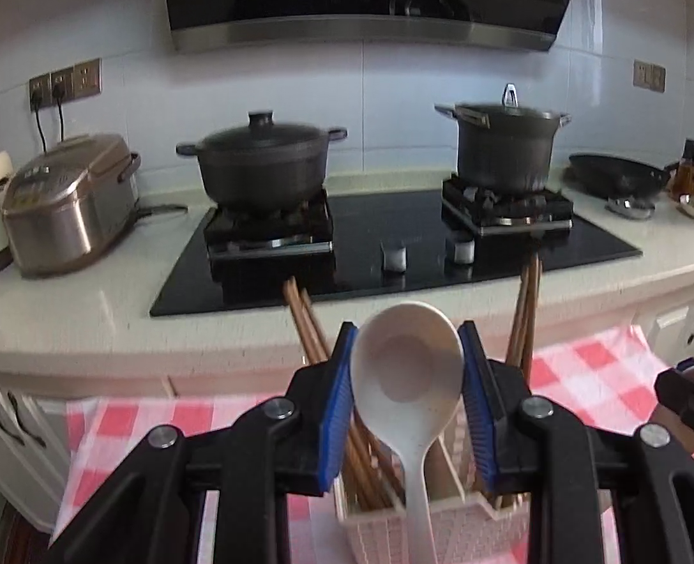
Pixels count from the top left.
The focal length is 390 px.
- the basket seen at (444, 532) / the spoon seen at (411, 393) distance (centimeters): 17.2
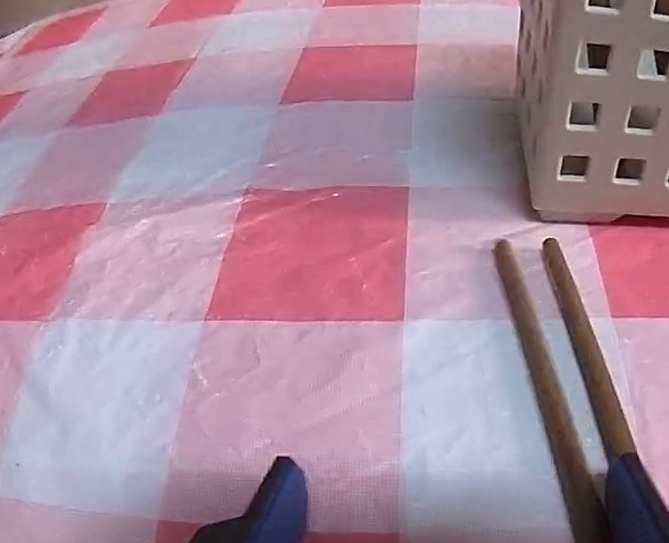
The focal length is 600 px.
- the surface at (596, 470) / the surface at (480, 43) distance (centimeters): 21.6
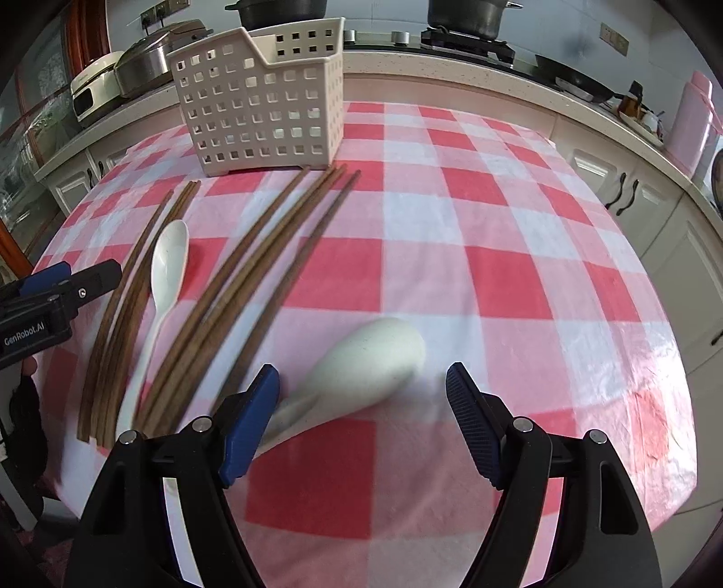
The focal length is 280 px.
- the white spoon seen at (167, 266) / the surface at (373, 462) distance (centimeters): 17.0
